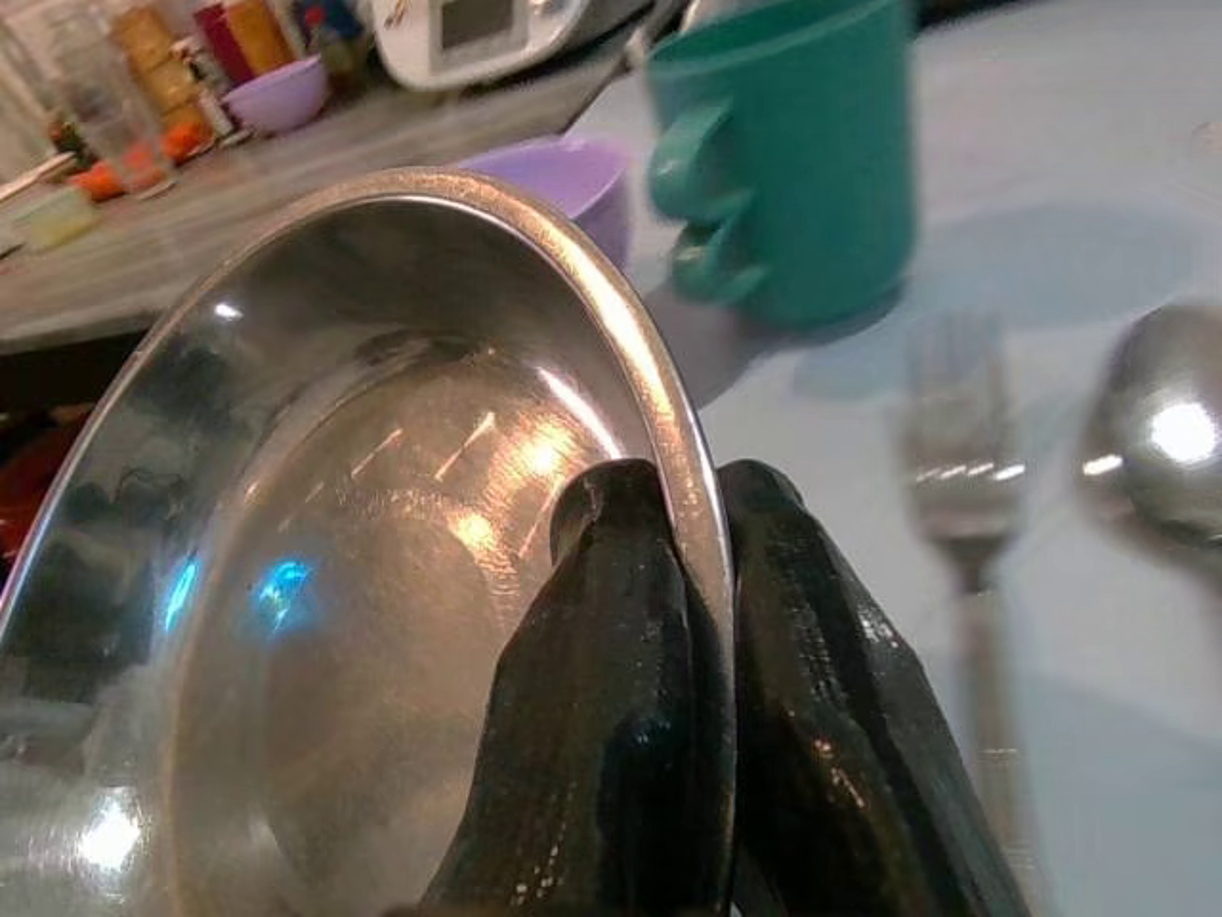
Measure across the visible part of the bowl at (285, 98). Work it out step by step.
Actual size ≈ 12.3 cm
Endpoints: (240, 118), (328, 80)
Size in the image = √((328 − 240)² + (118 − 80)²) = 96 px
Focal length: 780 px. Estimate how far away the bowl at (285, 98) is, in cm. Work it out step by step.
Distance from the camera = focal length × actual size / size in the image = 780 × 12.3 / 96 = 99.9 cm
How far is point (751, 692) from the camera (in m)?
0.064
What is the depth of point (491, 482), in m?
0.136
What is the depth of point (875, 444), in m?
0.207
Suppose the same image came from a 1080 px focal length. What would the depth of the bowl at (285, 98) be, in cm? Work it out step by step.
Distance from the camera = focal length × actual size / size in the image = 1080 × 12.3 / 96 = 138.4 cm
